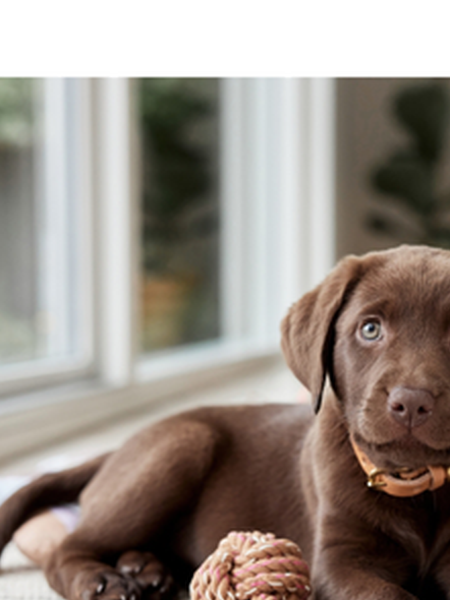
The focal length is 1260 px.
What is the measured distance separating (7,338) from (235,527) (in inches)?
113

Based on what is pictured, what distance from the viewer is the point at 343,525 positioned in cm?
186

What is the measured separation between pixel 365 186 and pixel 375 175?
582 mm

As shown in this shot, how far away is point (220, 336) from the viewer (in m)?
7.76

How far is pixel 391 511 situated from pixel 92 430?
2.96 meters

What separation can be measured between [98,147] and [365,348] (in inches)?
146

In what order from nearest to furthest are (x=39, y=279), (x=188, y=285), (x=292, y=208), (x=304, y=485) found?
(x=304, y=485), (x=39, y=279), (x=188, y=285), (x=292, y=208)

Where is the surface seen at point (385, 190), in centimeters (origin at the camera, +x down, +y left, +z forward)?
(-90, -132, 1040)

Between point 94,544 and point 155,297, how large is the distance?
4176 mm

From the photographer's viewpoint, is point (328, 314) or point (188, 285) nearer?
point (328, 314)

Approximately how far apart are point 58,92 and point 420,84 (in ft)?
18.4

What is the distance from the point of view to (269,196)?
8.85m

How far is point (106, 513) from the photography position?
2.16 m

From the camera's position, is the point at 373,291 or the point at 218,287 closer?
the point at 373,291

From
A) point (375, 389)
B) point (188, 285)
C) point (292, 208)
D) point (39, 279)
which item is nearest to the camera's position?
point (375, 389)

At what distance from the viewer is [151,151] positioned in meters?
6.28

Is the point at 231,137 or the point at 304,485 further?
the point at 231,137

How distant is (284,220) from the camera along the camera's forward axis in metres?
8.98

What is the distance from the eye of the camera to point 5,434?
13.3 ft

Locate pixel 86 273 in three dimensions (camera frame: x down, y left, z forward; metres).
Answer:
(-0.11, 0.57, 5.32)

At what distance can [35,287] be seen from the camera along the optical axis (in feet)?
16.8

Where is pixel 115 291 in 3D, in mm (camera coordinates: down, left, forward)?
(-32, 465, 5445)

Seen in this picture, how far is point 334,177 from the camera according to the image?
10162mm
